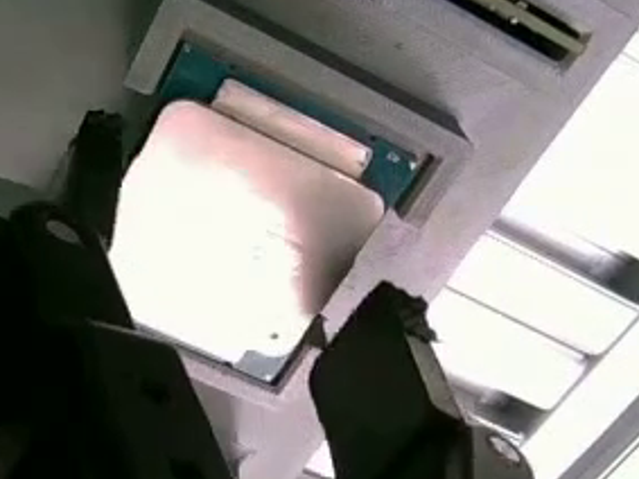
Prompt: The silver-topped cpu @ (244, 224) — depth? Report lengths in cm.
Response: 15.7cm

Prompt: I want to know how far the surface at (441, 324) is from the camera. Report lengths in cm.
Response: 19.8cm

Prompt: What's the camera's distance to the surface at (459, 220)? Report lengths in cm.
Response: 17.8cm

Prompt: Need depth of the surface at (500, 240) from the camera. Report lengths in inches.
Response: 7.4in

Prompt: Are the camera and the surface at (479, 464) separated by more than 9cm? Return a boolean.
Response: true

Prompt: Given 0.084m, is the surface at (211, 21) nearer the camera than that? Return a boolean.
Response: false

